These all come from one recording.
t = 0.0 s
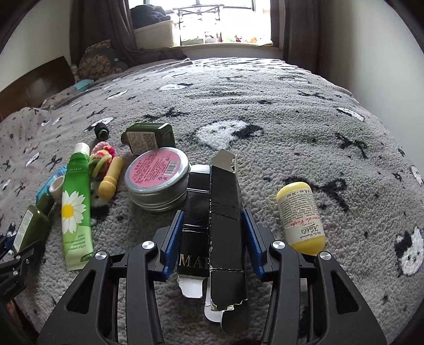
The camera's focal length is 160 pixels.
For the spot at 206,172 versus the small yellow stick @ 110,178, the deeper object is the small yellow stick @ 110,178.
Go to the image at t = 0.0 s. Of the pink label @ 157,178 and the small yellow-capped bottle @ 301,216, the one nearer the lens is the small yellow-capped bottle.
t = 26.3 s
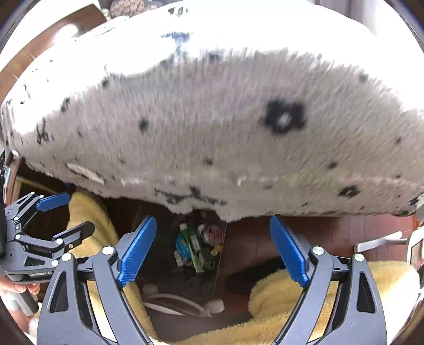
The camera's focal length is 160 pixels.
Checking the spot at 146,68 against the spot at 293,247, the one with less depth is the spot at 293,247.
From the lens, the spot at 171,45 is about 10 cm away.
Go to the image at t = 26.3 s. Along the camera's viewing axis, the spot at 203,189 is 18 cm out.
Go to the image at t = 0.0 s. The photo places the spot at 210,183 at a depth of 12 cm.
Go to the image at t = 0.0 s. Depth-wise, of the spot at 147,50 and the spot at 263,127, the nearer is the spot at 263,127.
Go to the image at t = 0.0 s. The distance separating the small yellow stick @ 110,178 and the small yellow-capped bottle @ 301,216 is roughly 19 cm.
